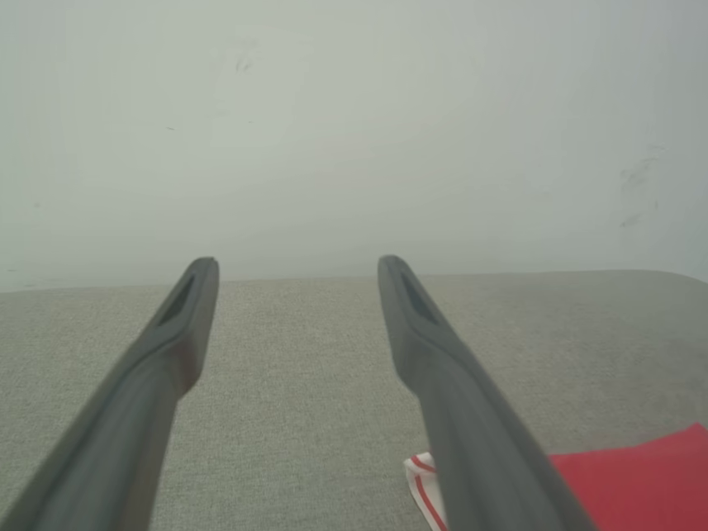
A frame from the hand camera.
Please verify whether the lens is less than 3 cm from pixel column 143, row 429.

no

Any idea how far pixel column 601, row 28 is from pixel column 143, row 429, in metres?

Roughly 0.840 m in a straight line.

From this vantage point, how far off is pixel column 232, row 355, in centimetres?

Maybe 35.2 cm.

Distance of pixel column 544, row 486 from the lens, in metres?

Close to 0.056 m.

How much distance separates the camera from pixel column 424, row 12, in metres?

Around 0.578 m.

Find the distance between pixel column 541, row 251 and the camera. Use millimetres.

It's about 828 mm away.

